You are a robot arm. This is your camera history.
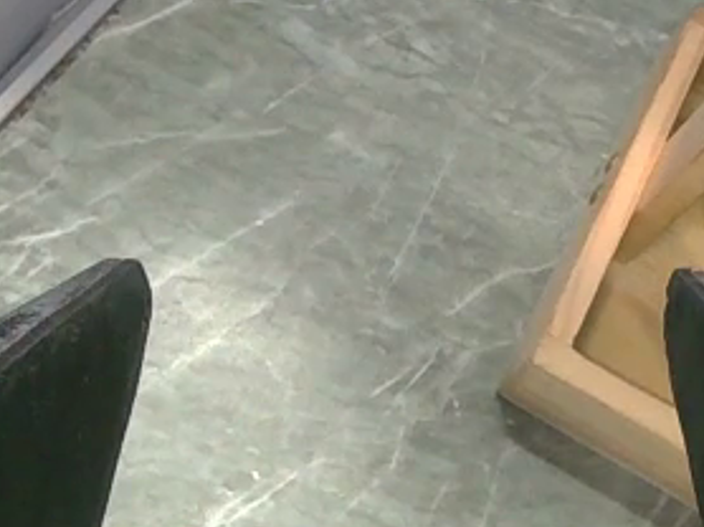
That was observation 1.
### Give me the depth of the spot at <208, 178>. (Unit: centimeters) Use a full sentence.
The depth of the spot at <208, 178> is 49.0 centimeters.

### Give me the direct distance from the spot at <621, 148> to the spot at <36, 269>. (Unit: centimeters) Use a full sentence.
Measured in 3D, the distance from the spot at <621, 148> to the spot at <36, 269> is 28.7 centimeters.

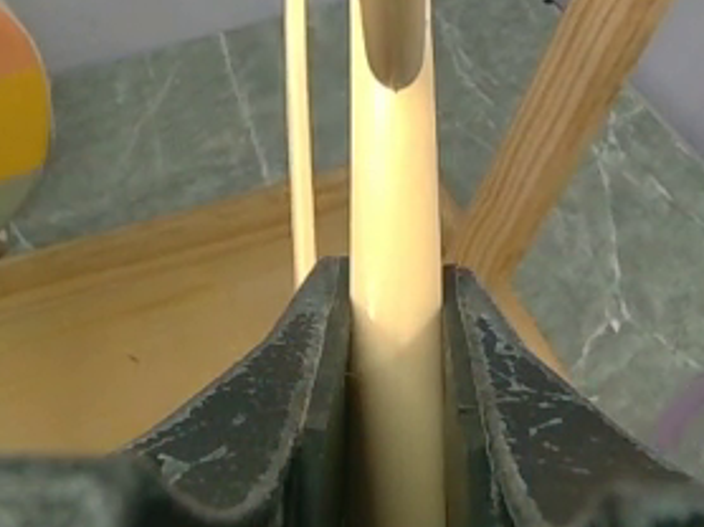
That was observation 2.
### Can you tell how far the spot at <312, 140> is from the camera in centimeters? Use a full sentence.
The depth of the spot at <312, 140> is 78.9 centimeters.

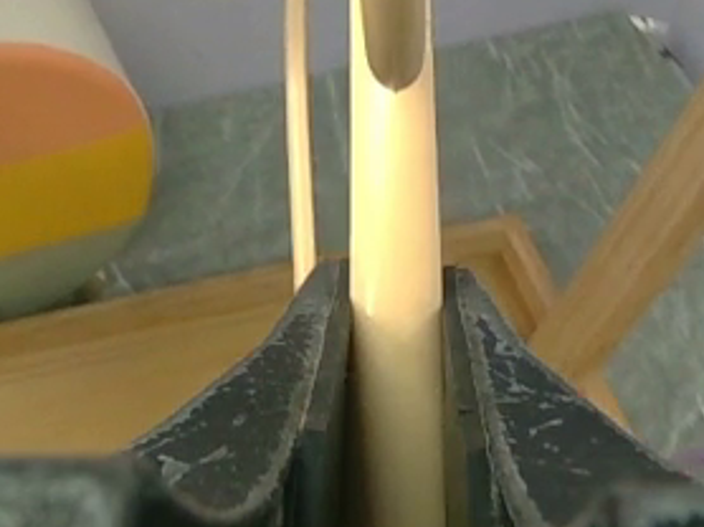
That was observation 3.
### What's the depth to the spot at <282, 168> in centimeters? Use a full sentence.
Seen from the camera, the spot at <282, 168> lies at a depth of 77.5 centimeters.

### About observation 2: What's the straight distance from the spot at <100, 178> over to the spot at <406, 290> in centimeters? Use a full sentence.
The direct distance between the spot at <100, 178> and the spot at <406, 290> works out to 63.8 centimeters.

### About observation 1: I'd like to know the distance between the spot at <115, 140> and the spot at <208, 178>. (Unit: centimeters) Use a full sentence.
In the real scene, the spot at <115, 140> and the spot at <208, 178> are separated by 4.9 centimeters, point to point.

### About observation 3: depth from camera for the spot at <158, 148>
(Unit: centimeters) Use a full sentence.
Looking through the camera, the spot at <158, 148> is about 76.6 centimeters away.

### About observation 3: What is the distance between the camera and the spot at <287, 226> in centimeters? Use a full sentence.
Looking through the camera, the spot at <287, 226> is about 74.7 centimeters away.

